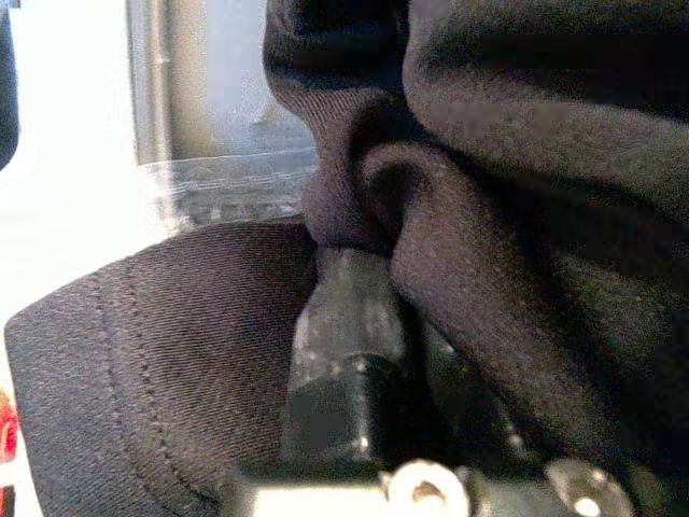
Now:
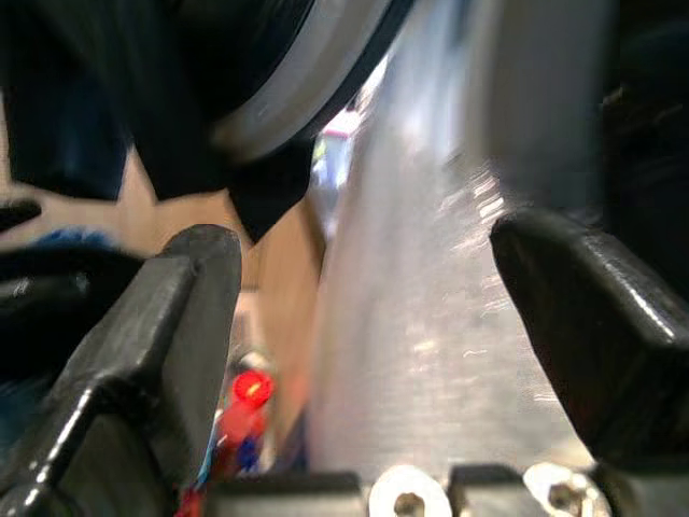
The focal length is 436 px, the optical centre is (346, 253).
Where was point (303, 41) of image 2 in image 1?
out of view
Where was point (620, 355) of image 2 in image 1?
on the gripper
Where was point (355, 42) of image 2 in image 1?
out of view
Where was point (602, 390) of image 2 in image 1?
on the gripper
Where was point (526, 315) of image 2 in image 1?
on the gripper
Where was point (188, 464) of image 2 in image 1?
on the gripper
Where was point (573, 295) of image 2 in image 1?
on the gripper
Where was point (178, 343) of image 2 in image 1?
on the gripper
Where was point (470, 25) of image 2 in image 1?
out of view
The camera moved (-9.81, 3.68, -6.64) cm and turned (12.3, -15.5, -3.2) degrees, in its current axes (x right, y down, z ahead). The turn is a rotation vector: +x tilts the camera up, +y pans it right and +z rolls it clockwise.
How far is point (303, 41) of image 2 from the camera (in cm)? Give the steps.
In image 1: out of view, so can't triangulate
Estimated depth ≈ 23.5 cm
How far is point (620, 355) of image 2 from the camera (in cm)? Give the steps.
In image 1: it moves with the camera, so can't triangulate
Estimated depth ≈ 6.3 cm
